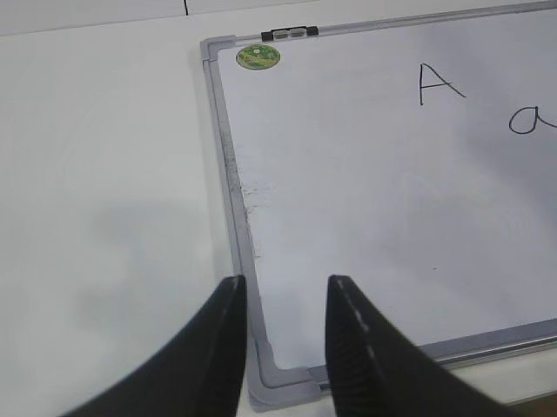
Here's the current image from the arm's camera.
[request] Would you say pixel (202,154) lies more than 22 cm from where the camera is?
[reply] yes
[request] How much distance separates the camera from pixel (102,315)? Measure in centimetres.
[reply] 33.3 cm
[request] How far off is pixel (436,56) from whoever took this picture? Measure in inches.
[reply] 21.0 in
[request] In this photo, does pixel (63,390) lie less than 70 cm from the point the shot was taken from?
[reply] yes
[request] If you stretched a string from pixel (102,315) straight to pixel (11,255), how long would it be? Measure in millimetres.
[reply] 106 mm
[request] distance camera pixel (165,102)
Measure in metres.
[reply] 0.497 m
